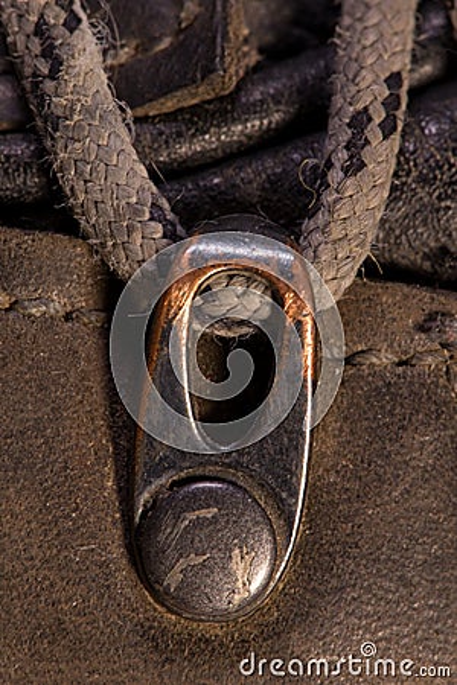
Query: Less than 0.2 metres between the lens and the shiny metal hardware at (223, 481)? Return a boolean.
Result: true
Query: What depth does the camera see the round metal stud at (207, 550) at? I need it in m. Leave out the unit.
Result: 0.102
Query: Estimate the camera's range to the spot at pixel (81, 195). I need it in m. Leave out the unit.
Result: 0.107
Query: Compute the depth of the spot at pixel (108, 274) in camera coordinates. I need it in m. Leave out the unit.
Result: 0.109
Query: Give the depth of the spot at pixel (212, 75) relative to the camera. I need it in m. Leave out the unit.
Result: 0.113
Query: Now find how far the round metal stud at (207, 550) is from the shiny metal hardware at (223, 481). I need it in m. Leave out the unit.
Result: 0.005
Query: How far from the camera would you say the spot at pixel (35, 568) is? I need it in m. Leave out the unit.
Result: 0.104
